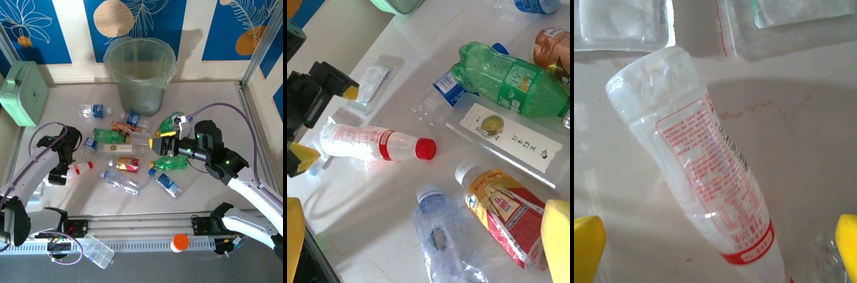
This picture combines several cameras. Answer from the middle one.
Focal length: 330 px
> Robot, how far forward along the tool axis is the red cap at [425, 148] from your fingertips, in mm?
310
